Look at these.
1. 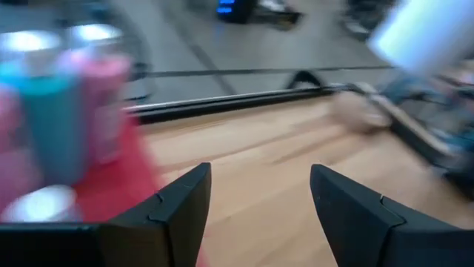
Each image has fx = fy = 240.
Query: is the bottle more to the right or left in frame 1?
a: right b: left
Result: b: left
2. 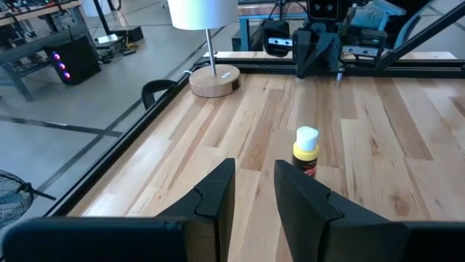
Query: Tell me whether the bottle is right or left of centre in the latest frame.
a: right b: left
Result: a: right
